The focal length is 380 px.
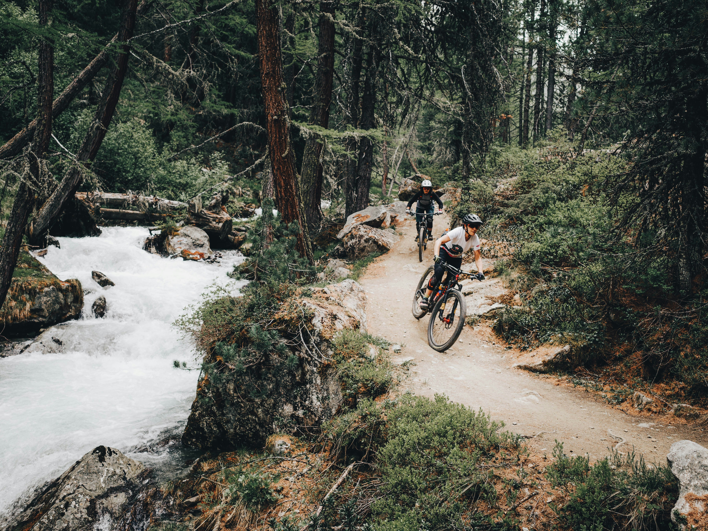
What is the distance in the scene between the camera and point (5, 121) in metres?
16.1

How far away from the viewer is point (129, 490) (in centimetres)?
520

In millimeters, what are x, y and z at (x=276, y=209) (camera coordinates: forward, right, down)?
(8903, -1829, -1315)

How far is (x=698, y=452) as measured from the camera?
3116 mm

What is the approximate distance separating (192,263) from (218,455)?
363 inches

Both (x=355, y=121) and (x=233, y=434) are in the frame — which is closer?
(x=233, y=434)

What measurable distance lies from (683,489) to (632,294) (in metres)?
4.06

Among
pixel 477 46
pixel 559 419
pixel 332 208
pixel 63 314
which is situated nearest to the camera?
pixel 559 419

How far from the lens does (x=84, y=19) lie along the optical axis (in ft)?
64.9

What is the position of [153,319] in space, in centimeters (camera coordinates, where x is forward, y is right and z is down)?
(1056, -562, 152)

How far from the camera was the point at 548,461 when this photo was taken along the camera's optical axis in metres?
3.89

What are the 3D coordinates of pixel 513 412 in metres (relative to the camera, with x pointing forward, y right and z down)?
(5.00, 2.08, 1.92)

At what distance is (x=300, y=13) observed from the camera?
10.2m

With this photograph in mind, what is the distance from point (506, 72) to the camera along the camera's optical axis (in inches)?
563

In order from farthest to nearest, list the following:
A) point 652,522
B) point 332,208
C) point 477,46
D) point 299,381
point 332,208, point 477,46, point 299,381, point 652,522

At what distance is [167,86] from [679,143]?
15555 mm

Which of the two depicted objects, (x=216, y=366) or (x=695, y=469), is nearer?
(x=695, y=469)

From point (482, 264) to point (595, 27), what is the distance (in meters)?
4.82

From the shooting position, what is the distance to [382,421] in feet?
15.7

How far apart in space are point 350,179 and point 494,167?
5.91 meters

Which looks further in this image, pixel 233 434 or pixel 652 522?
pixel 233 434

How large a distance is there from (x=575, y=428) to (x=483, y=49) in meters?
12.2

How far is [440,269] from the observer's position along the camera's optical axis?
715 cm
